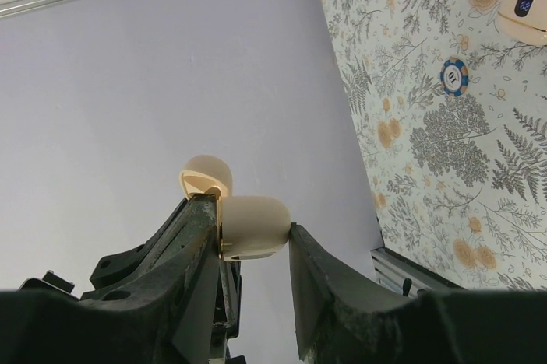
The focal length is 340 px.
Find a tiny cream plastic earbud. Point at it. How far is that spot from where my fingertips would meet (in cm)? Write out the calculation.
Where the fingertips would meet: at (254, 232), depth ≈ 14.9 cm
Tiny cream plastic earbud: at (206, 176), depth ≈ 14.9 cm
Forward = object depth - fingertip depth = 14.9 - 14.9 = 0.0 cm
Right of the fingertips ≈ -2.1 cm
Down from the fingertips ≈ -2.4 cm
Distance = √(forward² + right² + down²) = √(0.0² + (-2.1)² + (-2.4)²) = 3.2 cm
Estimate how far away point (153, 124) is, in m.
0.737
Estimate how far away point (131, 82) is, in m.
0.726
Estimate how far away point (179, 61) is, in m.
0.729
